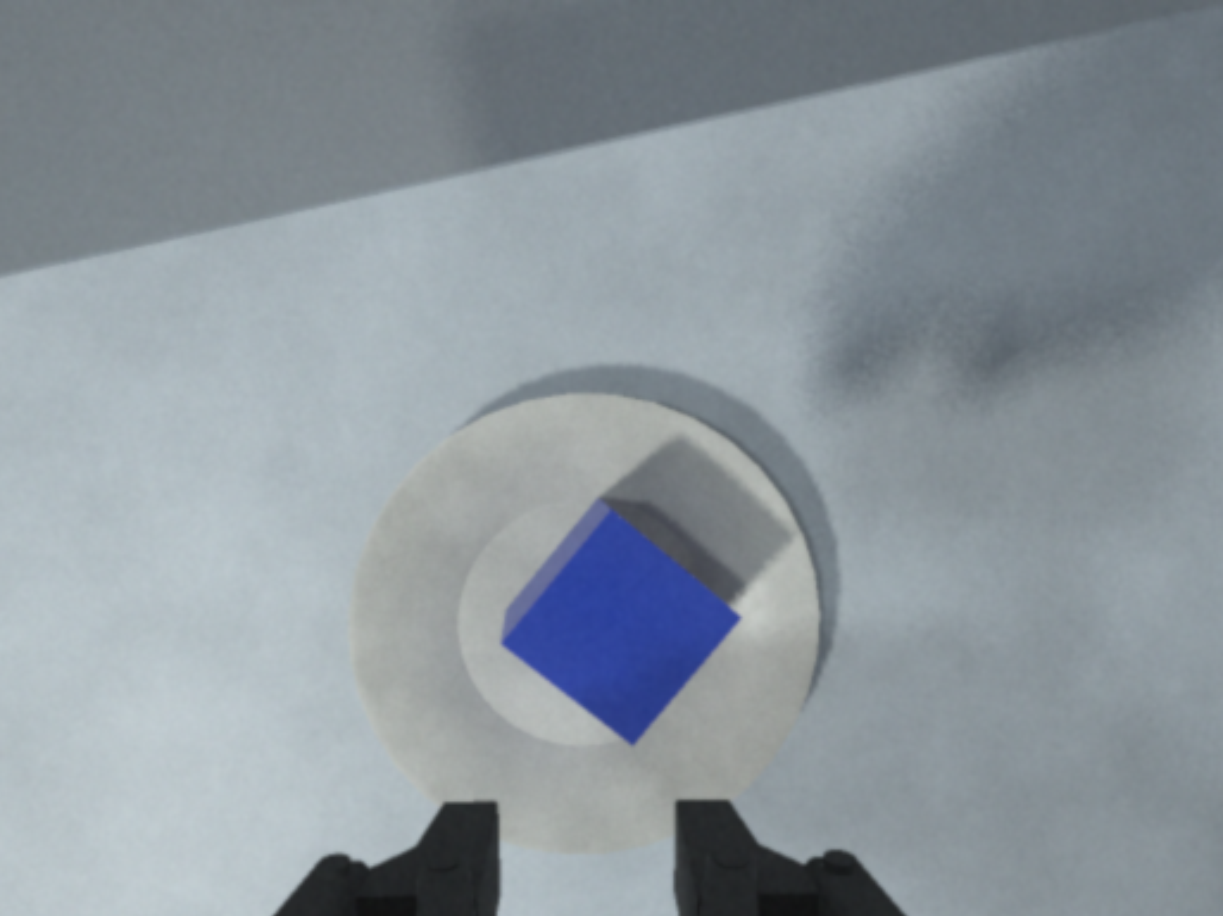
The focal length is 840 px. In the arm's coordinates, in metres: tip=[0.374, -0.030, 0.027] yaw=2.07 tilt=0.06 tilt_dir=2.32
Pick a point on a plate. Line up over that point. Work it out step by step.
Plate: pixel (488, 555)
Spot straight below the gripper: (565, 680)
Gap right in the picture ≈ -0.025 m
Gap up in the picture ≈ 0.030 m
Picture right, in the arm's axes = (cos(yaw), sin(yaw)) = (cos(2.07), sin(2.07)) = (-0.479, 0.878)
Picture up, in the arm's axes = (-sin(yaw), cos(yaw)) = (-0.878, -0.479)
Move = gap right × picture right + gap up × picture up = -0.025 × (-0.479, 0.878) + 0.030 × (-0.878, -0.479) = (-0.014, -0.036) m
New position = tip + move = (0.374, -0.030) + (-0.014, -0.036) = (0.360, -0.066) m
Distance to move = √((-0.014)² + (-0.036)²) = 0.039 m
Lined up before moving (within 0.02 m)? 0.039 ≥ 0.02, so no
